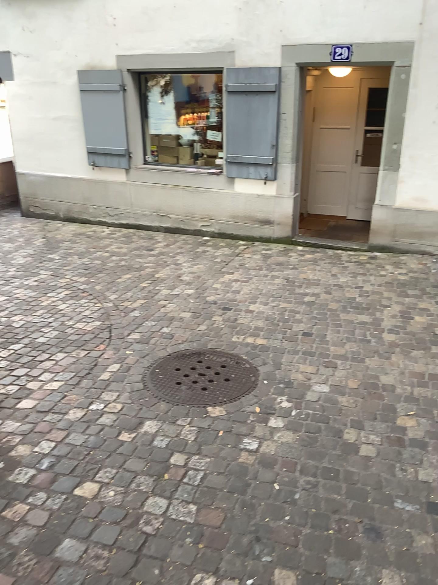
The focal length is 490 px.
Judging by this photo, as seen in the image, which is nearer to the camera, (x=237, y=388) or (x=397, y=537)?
(x=397, y=537)

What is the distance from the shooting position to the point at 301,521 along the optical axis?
1935mm

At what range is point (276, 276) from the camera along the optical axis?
193 inches

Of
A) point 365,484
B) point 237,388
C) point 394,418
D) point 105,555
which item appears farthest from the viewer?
point 237,388

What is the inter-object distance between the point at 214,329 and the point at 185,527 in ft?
6.42

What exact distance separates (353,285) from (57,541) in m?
3.44

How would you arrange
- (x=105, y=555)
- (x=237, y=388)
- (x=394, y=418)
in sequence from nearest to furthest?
1. (x=105, y=555)
2. (x=394, y=418)
3. (x=237, y=388)

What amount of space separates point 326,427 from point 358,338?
1154mm

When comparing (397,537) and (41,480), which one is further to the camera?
(41,480)

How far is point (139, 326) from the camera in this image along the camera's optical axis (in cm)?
386

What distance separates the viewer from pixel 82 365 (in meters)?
3.29

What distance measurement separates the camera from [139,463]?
2.30 m

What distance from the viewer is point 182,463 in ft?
7.50

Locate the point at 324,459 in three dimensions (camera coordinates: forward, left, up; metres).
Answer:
(2.30, -0.50, -0.82)

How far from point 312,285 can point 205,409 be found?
221cm

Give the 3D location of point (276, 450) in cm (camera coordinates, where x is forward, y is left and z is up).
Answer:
(237, -28, -80)

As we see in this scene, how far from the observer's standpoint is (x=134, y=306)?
4.28m

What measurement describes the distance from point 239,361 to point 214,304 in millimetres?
1056

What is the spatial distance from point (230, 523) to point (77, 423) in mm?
1089

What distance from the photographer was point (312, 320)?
387cm

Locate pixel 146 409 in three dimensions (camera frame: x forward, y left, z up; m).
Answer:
(2.75, 0.41, -0.70)

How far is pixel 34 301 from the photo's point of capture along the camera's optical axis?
4547 mm

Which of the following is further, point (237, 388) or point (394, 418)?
point (237, 388)
